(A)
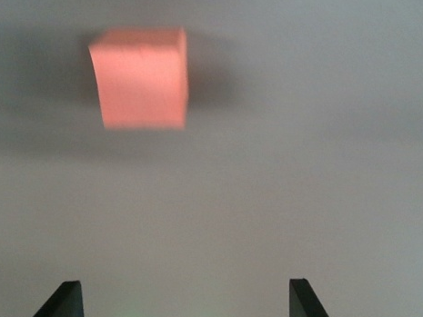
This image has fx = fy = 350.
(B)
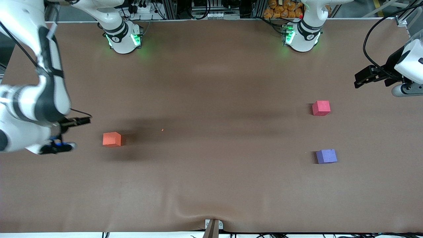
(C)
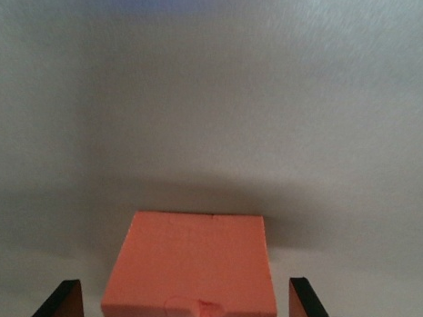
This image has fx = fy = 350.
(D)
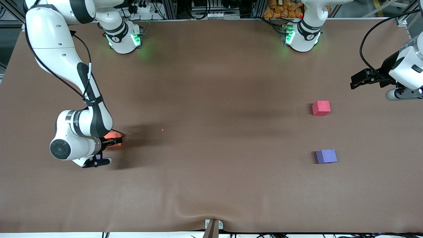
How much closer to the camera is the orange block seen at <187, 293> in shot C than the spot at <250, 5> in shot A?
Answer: 15.3 centimeters
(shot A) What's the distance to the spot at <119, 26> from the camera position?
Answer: 28.5 centimeters
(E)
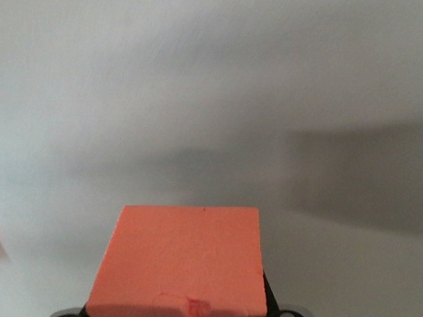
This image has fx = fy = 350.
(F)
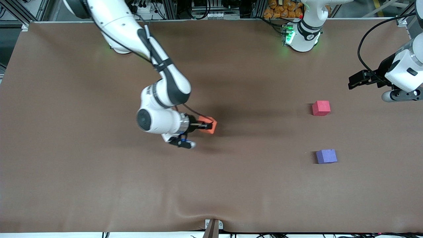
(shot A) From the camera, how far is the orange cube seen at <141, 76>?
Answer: 24.4 centimeters
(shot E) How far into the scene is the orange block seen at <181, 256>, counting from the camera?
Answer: 13.3 centimeters
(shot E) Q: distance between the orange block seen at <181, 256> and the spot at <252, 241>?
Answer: 2.8 centimeters
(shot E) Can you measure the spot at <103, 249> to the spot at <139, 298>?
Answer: 30.0 centimeters
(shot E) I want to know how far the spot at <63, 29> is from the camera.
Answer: 28.1 centimeters
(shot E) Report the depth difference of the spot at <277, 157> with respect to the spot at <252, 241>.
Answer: 10.4 centimeters
